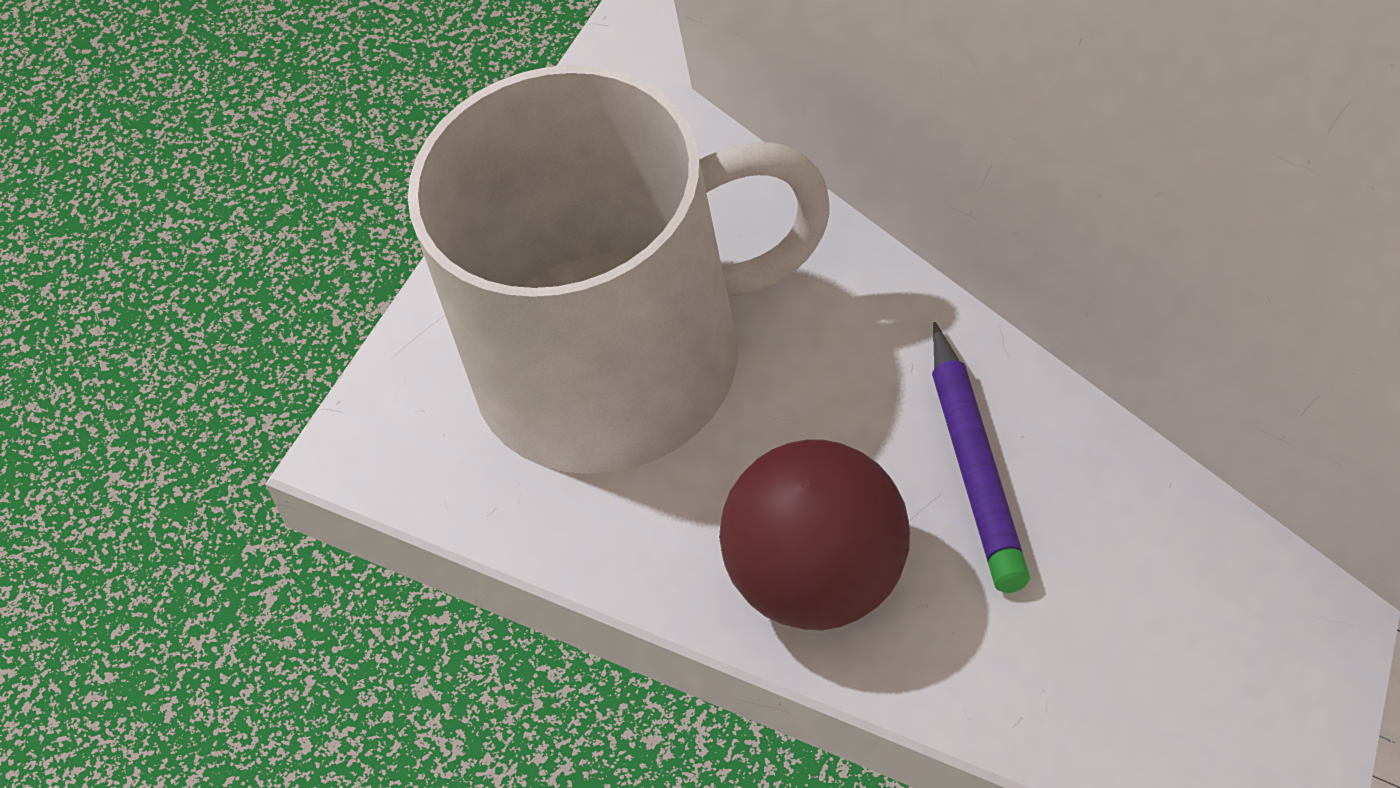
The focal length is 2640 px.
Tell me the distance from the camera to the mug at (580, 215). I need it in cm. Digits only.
85.2
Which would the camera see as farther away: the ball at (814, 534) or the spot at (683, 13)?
spot at (683, 13)
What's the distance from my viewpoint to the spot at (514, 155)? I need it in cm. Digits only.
82.0
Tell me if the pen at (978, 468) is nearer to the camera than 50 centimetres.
Nope
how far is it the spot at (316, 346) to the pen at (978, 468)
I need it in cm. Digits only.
100.8
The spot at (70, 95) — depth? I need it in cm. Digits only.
190.2
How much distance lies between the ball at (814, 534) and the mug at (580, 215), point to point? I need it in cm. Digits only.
16.3
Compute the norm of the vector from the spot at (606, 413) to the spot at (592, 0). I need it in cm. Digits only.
112.6
